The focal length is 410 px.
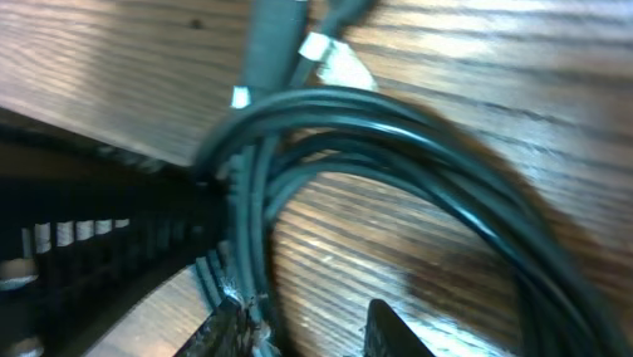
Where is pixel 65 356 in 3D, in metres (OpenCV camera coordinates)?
(-0.058, 0.041, 0.094)

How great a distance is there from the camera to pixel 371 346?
88mm

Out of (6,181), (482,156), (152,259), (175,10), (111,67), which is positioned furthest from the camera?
(111,67)

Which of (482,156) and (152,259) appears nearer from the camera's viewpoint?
(482,156)

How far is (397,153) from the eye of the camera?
96 millimetres

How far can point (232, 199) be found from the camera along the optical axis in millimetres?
125

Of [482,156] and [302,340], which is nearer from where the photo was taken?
[482,156]

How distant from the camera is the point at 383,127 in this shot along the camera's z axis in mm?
95

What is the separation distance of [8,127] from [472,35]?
0.349 ft

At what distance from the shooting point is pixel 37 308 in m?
0.085

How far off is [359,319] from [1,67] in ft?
0.801

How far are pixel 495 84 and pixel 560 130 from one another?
0.052 feet

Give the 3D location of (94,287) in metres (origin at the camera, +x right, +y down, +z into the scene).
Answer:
(-0.053, 0.026, 0.098)

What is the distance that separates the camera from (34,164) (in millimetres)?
80

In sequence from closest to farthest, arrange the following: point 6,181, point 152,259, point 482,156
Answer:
point 6,181 < point 482,156 < point 152,259

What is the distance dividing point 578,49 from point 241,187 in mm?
89

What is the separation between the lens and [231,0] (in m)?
0.125

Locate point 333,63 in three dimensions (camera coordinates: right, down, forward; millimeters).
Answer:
(4, -30, 106)

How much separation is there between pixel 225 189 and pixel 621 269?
3.95 inches

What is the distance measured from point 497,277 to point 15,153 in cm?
10.7

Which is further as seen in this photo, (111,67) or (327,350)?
(111,67)

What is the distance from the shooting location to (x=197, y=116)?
140 millimetres

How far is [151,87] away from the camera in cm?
15.3
